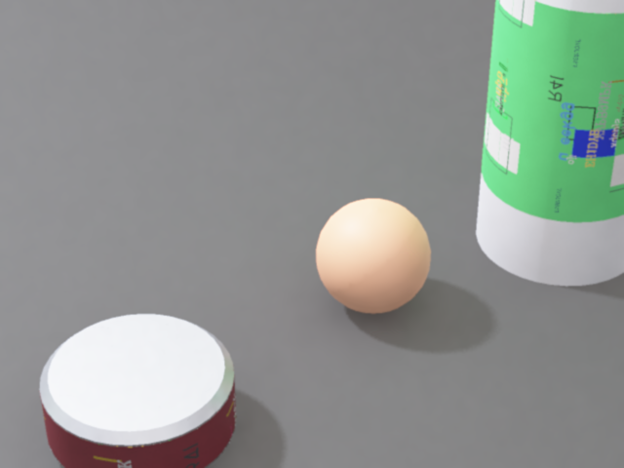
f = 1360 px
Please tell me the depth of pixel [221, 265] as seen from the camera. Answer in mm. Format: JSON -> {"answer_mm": 716}
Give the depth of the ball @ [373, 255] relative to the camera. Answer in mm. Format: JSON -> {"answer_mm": 647}
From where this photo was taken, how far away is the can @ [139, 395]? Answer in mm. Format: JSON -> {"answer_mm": 583}
